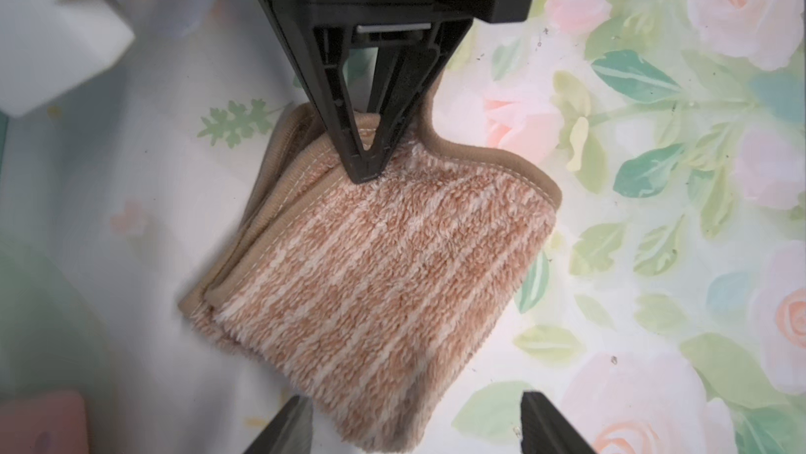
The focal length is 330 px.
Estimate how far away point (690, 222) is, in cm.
18.4
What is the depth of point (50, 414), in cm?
14.0
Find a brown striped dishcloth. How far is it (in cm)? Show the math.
Pixel: (362, 283)
Endpoints: (258, 177), (491, 328)
Size in pixels = √((491 − 258)² + (328 − 177)²) = 278 px
Real size ≈ 13.1 cm
Distance = focal length × real size / size in pixels = 330 × 13.1 / 278 = 15.6 cm
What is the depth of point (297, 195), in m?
0.16
